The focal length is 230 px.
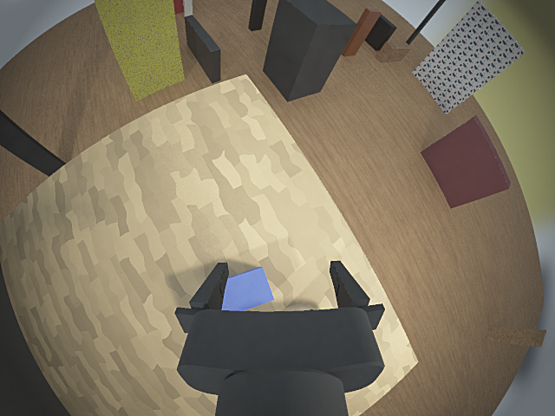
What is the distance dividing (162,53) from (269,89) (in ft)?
2.756

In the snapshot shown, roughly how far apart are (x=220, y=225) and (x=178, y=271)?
101 mm

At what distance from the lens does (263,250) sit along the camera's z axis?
352mm

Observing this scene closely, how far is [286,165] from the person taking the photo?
394mm

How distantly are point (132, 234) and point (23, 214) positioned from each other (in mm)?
313

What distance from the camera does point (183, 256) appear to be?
1.065 feet

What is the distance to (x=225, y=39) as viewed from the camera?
163.5cm

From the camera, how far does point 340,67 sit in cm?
180.5

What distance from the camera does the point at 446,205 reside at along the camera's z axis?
1.677m

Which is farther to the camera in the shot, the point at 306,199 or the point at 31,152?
the point at 31,152

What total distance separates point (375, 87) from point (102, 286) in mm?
2394

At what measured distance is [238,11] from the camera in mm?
1796

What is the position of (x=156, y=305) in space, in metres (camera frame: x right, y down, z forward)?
(-0.191, 0.154, 0.297)

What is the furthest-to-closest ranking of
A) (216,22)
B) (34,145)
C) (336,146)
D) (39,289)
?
(216,22)
(336,146)
(34,145)
(39,289)

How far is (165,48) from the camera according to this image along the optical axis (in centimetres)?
107.0

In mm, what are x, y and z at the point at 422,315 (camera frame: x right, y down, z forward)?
(1151, 855, 1381)

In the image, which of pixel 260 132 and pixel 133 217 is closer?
pixel 133 217
